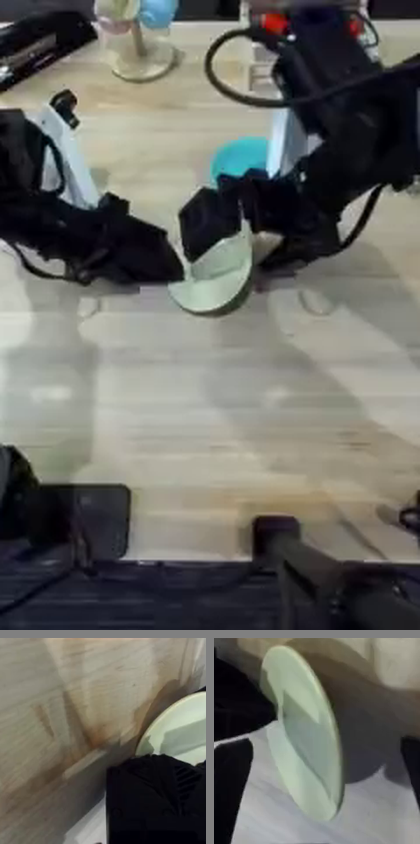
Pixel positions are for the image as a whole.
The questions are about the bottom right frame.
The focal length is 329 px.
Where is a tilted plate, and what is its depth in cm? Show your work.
Location: (302, 735)
Endpoints: (280, 645), (324, 820)
Span in pixels = √((324 − 280)² + (820 − 645)²) = 180 px
True span ≈ 10.8 cm
Distance from the camera = focal length × true span ÷ span in pixels = 329 × 10.8 ÷ 180 = 19.7 cm
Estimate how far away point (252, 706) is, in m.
0.223
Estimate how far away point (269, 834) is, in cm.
34.6
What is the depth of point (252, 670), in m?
0.250
